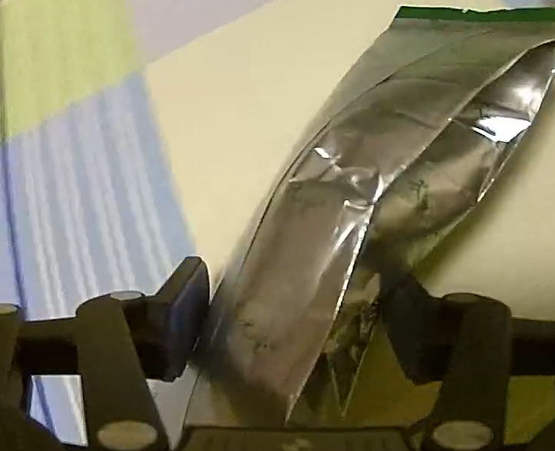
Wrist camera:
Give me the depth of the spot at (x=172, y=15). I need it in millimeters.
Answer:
235
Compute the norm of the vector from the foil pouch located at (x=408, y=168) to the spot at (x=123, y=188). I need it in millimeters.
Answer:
123
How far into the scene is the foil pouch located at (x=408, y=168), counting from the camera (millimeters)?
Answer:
120
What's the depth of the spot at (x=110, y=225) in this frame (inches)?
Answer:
8.0
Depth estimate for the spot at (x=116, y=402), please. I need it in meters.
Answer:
0.072
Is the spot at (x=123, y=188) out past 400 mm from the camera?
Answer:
No.
